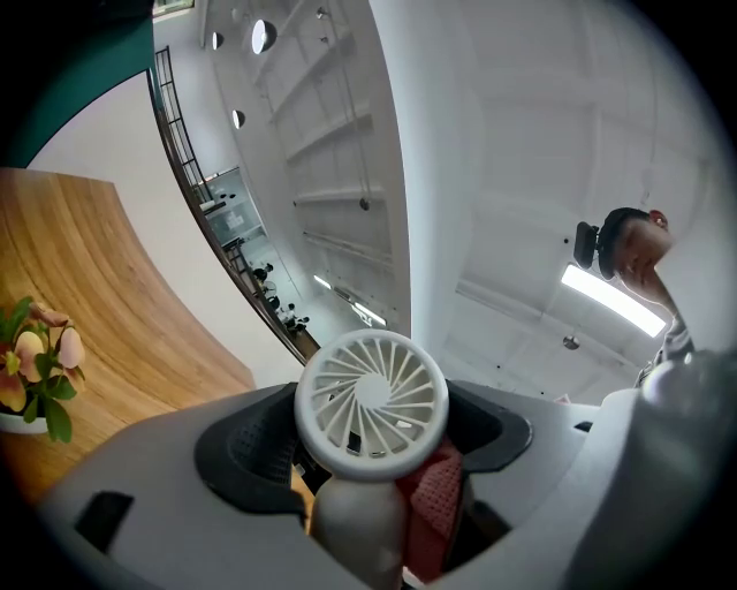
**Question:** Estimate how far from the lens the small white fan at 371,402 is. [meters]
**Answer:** It's roughly 0.087 m from the lens.

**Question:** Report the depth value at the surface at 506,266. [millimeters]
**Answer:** Roughly 2139 mm from the viewpoint.

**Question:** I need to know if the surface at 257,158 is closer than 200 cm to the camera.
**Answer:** No.

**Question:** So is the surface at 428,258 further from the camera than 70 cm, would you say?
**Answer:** Yes.

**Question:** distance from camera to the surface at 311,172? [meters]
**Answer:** It's roughly 3.864 m from the lens.

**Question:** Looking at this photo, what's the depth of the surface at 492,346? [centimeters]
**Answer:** It's roughly 291.9 cm from the lens.

